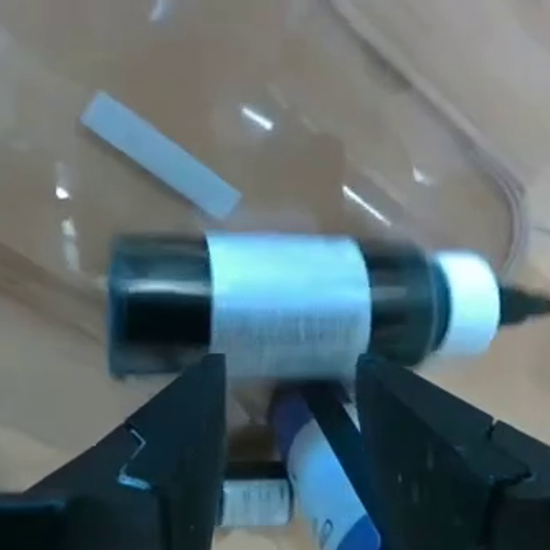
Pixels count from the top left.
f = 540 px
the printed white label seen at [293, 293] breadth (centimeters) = 3.9
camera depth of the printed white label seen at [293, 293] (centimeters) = 13.0
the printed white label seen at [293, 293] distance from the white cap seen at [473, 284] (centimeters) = 5.0
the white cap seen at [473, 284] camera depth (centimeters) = 14.2
